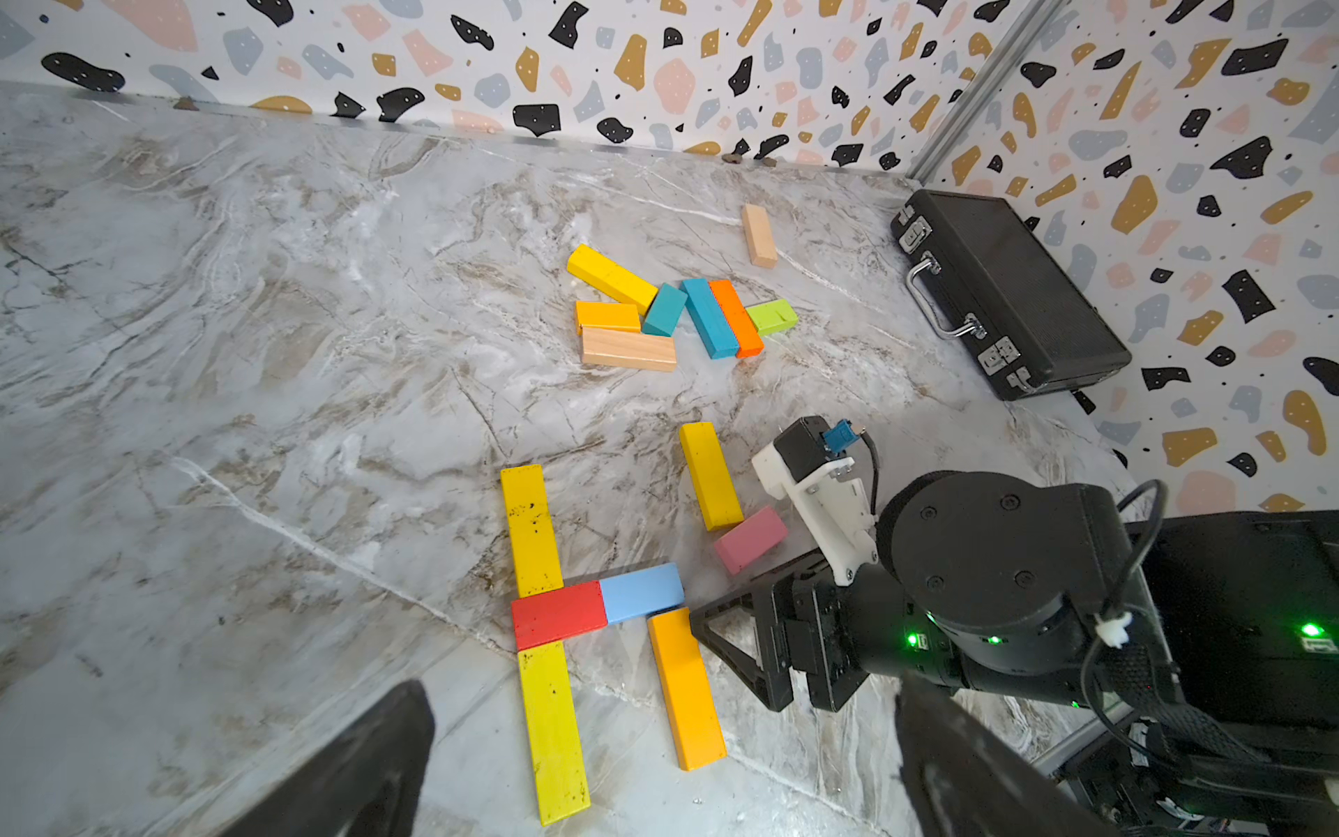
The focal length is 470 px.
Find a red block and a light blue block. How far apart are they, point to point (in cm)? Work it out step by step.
Red block: at (560, 614), depth ≈ 31.4 cm
Light blue block: at (648, 591), depth ≈ 33.8 cm
Offset in the image plane ≈ 5.9 cm
Depth offset = 33.8 − 31.4 = 2.4 cm
Straight-line distance = √(offset in the image plane² + depth offset²) = √(5.9² + 2.4²) = 6.4 cm
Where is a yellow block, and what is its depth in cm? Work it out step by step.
Pixel: (713, 486)
Opposite edges: (694, 423), (725, 525)
Apparent size = √((725 − 694)² + (525 − 423)²) = 107 px
Actual size ≈ 8.8 cm
Distance from the camera = focal length × actual size / apparent size = 470 × 8.8 / 107 = 38.7 cm
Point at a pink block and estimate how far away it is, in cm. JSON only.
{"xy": [760, 533], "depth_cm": 38.7}
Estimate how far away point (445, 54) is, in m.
0.490
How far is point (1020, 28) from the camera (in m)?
0.669
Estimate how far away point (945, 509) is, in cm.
18.5
